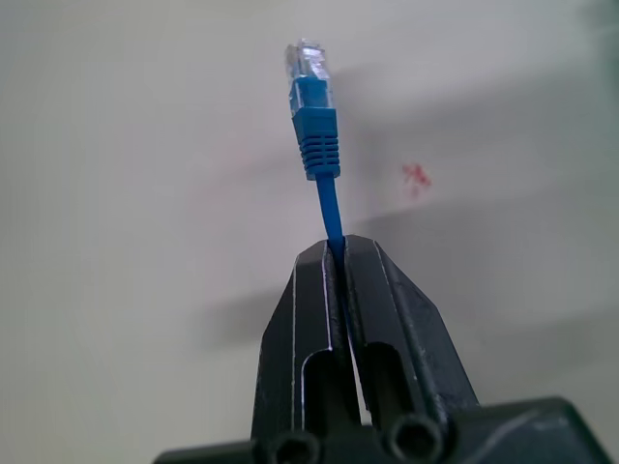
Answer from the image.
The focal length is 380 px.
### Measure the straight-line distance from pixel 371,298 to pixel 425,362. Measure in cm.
1.5 centimetres

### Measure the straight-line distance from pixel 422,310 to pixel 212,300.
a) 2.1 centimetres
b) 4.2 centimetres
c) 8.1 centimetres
c

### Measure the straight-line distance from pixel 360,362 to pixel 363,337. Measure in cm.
0.4 centimetres

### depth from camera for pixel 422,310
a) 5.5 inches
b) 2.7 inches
b

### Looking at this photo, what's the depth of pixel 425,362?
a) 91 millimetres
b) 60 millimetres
b

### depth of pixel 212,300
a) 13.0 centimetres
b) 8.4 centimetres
a

